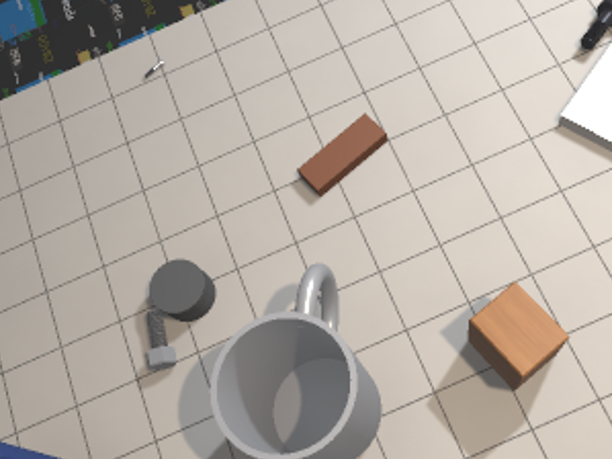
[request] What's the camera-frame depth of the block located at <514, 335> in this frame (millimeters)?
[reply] Around 295 mm.
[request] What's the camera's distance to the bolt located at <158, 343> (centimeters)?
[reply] Around 38 cm.
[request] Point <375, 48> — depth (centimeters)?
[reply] Around 44 cm.
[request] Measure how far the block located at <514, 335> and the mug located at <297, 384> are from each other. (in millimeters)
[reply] Around 130 mm.
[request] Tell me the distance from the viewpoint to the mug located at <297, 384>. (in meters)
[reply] Around 0.35 m.
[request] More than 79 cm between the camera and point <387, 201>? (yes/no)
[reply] No.
